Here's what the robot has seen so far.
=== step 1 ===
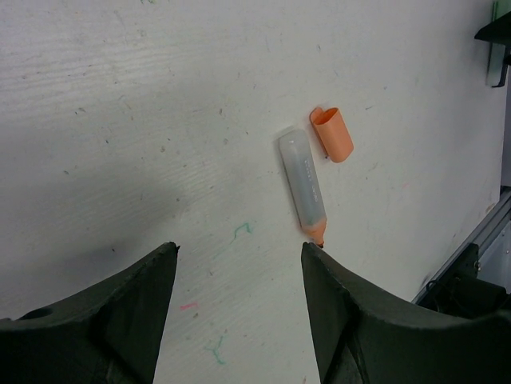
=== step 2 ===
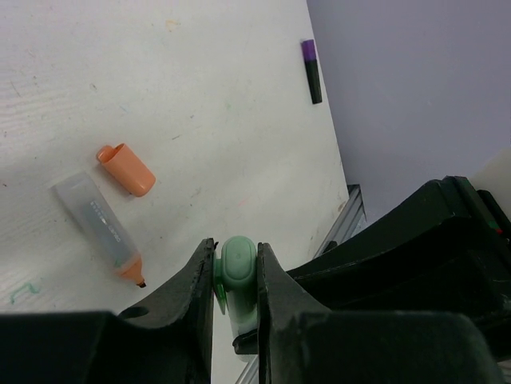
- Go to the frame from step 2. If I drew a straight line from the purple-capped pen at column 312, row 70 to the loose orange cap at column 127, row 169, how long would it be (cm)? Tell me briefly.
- Straight line: 40.1 cm.
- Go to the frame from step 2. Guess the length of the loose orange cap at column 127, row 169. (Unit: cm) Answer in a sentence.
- It's about 4.6 cm long.
